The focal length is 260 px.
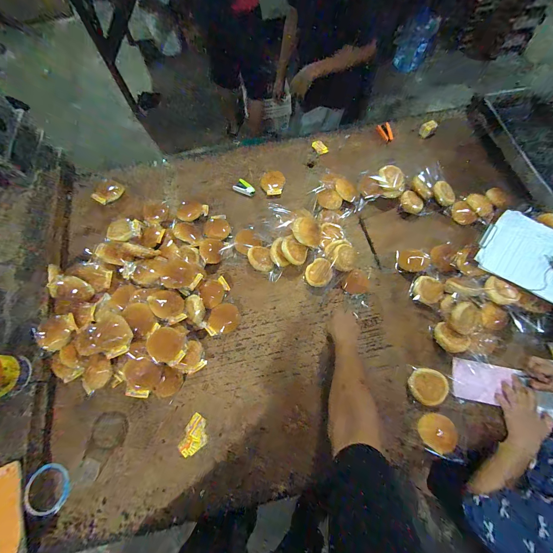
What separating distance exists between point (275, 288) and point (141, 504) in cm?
66.4

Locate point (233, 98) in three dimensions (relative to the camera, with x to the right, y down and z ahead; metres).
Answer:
(-0.178, -0.756, 1.124)

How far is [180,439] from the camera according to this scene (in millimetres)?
716

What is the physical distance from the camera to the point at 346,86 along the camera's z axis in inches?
47.27

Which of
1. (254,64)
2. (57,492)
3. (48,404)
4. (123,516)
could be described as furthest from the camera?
(254,64)

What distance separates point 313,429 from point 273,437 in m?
0.111

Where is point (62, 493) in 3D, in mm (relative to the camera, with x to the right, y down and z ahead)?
(-472, 481, 594)

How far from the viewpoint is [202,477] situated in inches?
26.87

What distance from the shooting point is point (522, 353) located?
2.328 feet

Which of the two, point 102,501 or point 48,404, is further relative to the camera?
point 48,404

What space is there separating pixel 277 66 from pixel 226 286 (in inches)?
39.54

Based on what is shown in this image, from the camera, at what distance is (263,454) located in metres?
0.685

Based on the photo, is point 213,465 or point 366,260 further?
point 366,260

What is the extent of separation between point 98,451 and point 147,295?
431 millimetres

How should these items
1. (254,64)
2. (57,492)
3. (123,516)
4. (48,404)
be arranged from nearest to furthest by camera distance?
(57,492) < (123,516) < (48,404) < (254,64)

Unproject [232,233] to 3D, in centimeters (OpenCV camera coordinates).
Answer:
(-15.0, -15.1, 93.2)

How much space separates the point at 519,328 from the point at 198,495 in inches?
39.16

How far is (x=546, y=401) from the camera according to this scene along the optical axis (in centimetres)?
68.8

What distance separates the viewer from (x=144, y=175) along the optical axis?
108.5 cm

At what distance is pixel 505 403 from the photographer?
67.4cm

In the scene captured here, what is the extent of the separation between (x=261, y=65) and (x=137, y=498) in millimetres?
1563

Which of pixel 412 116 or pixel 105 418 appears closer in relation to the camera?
pixel 105 418

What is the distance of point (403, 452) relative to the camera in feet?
2.145
